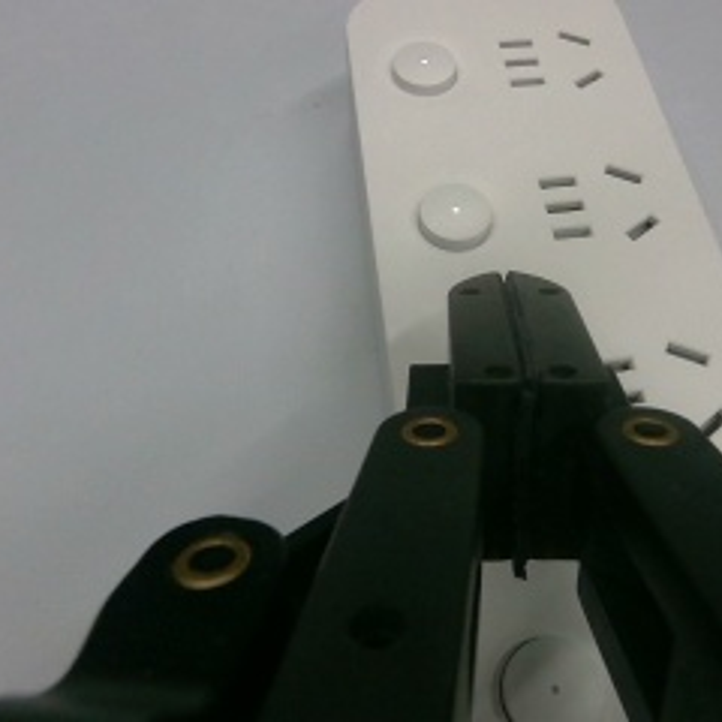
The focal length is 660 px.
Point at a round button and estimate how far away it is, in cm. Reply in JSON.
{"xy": [422, 67], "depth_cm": 14.9}
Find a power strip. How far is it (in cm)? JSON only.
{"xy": [524, 172], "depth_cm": 13.9}
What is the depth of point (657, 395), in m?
0.117
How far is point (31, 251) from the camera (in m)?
0.159
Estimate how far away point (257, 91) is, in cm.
18.6
